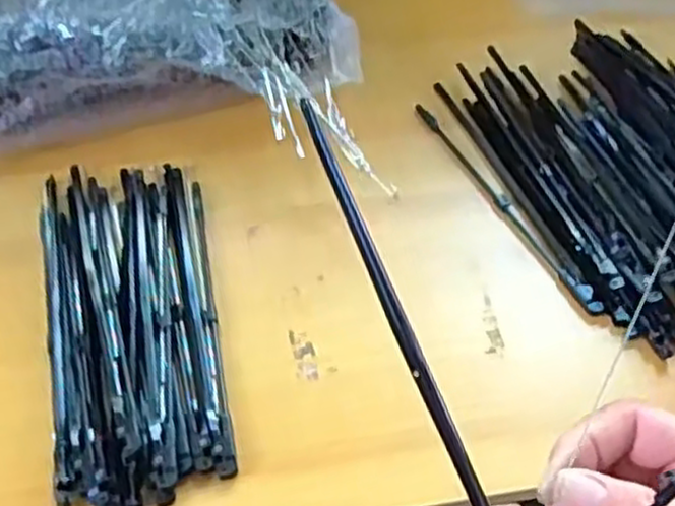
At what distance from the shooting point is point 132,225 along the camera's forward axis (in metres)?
0.414

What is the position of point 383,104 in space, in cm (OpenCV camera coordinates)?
(3.0, -8.6, 47.0)

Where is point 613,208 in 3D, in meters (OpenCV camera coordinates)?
(0.146, -0.023, 0.393)

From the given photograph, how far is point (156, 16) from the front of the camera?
45.1cm

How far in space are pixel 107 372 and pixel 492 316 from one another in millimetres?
180

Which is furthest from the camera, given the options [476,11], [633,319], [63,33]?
[476,11]

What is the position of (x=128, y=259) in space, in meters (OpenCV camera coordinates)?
(-0.101, 0.006, 0.397)

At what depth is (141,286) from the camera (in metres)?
0.385

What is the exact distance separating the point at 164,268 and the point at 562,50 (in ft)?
0.918

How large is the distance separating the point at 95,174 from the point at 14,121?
56 mm

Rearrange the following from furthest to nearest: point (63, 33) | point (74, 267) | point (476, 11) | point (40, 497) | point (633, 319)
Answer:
point (476, 11), point (63, 33), point (74, 267), point (633, 319), point (40, 497)

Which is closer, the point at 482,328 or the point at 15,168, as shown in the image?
the point at 482,328

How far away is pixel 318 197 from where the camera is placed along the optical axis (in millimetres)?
422

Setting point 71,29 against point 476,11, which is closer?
point 71,29

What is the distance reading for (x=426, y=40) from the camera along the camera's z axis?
51.1cm

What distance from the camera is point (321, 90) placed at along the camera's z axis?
0.424 metres

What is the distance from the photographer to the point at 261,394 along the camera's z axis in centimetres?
34.7

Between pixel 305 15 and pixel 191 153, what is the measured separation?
99 millimetres

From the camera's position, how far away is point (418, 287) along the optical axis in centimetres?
38.6

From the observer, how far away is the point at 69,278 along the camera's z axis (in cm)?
38.9

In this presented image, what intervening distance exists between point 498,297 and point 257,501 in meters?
0.155

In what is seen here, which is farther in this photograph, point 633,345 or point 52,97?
point 52,97

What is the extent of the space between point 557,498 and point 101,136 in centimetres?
33.7
